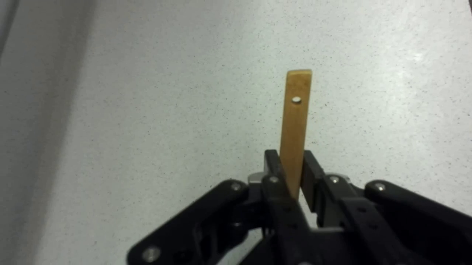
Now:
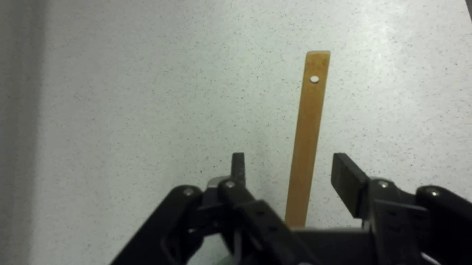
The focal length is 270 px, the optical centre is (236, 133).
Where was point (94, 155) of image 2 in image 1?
[113, 157]
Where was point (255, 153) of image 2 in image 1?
hidden
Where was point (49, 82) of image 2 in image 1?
[84, 86]
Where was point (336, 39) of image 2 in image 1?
[354, 78]
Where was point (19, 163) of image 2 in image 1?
[44, 156]
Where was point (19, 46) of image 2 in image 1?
[63, 50]
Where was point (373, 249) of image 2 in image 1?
on the gripper
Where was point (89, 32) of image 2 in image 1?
[127, 45]
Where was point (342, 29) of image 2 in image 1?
[361, 69]
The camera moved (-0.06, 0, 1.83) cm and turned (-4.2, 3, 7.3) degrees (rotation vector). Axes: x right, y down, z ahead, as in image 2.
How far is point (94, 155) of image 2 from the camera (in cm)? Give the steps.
Match in image 1: (113, 157)
Lens distortion: small
With the camera's turn undone = (113, 157) rotated by (4.2, -3, -7.3) degrees = (99, 154)
Disparity in x = 99 - 94 = 5 px, too small to triangulate
Estimated depth ≈ 39.5 cm
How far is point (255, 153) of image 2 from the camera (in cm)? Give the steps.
Match in image 1: hidden, so can't triangulate
Estimated depth ≈ 32.4 cm
